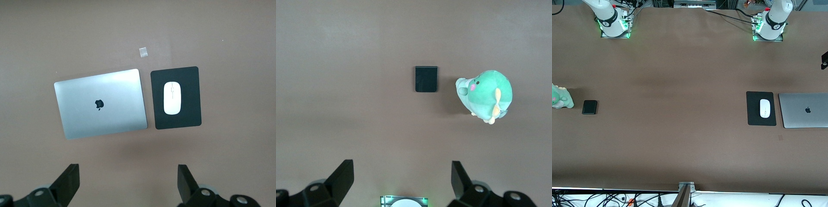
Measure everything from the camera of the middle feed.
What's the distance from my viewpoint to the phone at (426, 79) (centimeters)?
55.9 centimeters

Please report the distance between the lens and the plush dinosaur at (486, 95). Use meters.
0.389 meters

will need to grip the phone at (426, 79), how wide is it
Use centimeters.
7.5 centimeters

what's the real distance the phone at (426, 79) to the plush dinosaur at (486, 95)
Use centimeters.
22.3 centimeters

